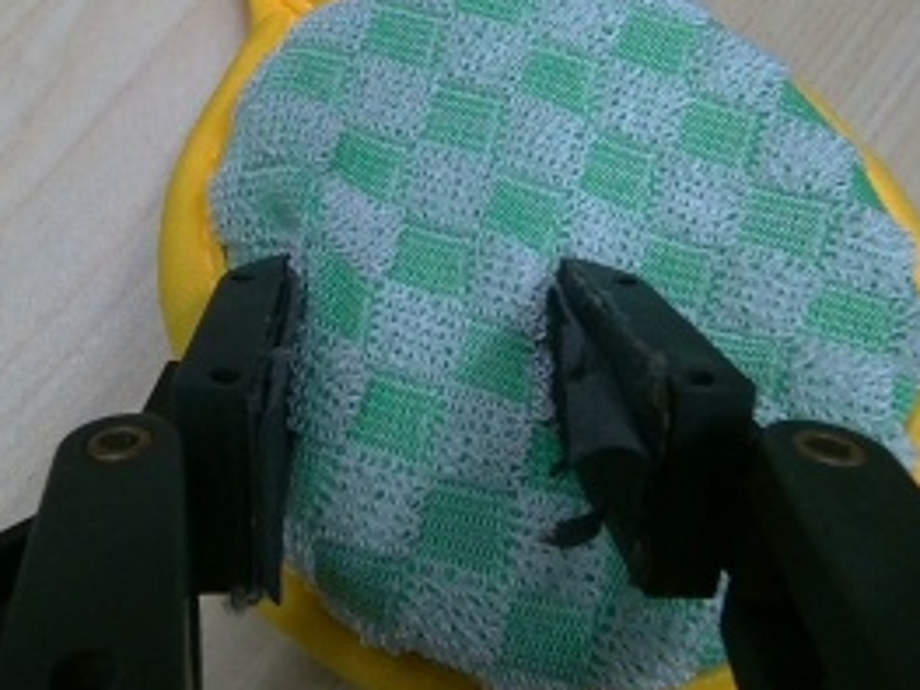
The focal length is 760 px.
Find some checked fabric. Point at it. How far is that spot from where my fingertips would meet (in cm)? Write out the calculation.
Where the fingertips would meet: pixel (425, 334), depth ≈ 11.4 cm
Checked fabric: pixel (512, 117), depth ≈ 9.6 cm
Ahead = object depth − fingertip depth = 9.6 − 11.4 = -1.8 cm
Right of the fingertips ≈ 1.0 cm
Down from the fingertips ≈ -2.9 cm
Straight-line distance = √(ahead² + right² + down²) = √((-1.8)² + 1.0² + (-2.9)²) = 3.6 cm
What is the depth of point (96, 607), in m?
0.049
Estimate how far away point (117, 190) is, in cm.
13.4
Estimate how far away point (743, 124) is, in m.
0.095
